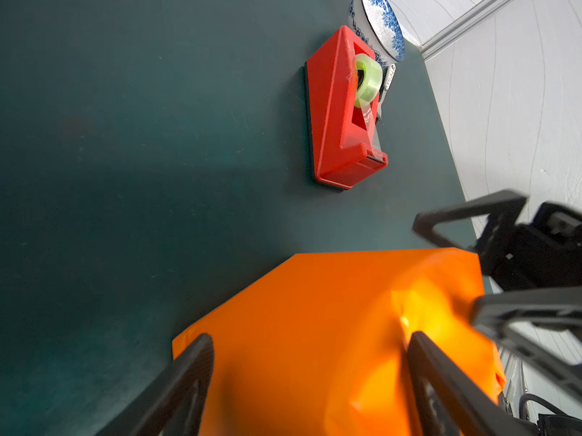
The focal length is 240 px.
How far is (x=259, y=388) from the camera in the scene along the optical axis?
0.098 meters

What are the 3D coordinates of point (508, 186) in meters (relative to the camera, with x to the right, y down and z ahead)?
(0.533, -0.073, 0.554)

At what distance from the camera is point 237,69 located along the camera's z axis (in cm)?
24.1

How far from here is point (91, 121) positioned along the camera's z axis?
0.164 m

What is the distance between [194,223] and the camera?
7.45 inches

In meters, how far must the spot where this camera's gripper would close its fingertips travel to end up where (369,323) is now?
0.026

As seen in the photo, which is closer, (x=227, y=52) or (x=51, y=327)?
(x=51, y=327)

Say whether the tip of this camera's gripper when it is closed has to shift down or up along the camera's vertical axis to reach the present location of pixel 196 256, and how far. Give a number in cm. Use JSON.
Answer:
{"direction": "up", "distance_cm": 2.2}

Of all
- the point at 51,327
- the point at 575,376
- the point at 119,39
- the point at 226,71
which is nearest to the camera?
the point at 575,376

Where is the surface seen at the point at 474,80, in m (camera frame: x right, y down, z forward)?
(0.471, -0.331, 0.579)

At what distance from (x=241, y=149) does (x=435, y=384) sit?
0.677 feet

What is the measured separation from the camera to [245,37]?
10.06 inches

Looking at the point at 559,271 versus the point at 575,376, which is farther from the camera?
the point at 559,271

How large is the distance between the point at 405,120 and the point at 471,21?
363 millimetres

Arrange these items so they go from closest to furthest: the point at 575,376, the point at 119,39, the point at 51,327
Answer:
the point at 575,376 → the point at 51,327 → the point at 119,39

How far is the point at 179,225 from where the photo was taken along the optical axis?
183 mm

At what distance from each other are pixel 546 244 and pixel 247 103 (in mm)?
265

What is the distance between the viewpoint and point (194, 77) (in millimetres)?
212

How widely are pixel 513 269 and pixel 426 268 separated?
0.123 metres

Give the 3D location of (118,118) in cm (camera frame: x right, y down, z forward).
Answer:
(-11.6, -6.3, 17.3)

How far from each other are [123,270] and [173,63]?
0.155 meters

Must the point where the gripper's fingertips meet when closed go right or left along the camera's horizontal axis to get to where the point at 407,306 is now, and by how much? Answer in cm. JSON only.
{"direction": "right", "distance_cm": 4.3}

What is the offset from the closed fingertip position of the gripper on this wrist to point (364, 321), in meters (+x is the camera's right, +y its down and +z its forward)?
(0.023, -0.009, 0.002)

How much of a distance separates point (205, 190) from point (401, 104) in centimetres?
44.7

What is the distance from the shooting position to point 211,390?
0.375 ft

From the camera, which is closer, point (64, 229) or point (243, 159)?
point (64, 229)

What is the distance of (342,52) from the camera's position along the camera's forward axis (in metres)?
0.254
